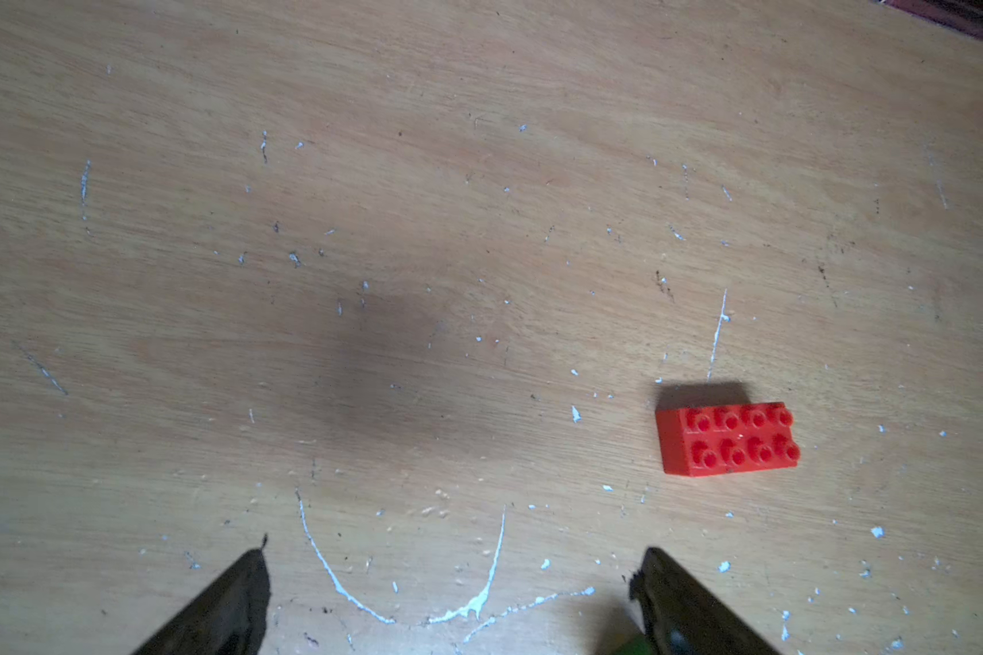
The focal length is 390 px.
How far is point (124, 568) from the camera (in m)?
0.16
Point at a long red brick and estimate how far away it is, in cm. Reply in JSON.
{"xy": [728, 437], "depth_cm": 19.8}
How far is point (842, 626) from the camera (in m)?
0.21
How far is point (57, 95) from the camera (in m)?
0.19
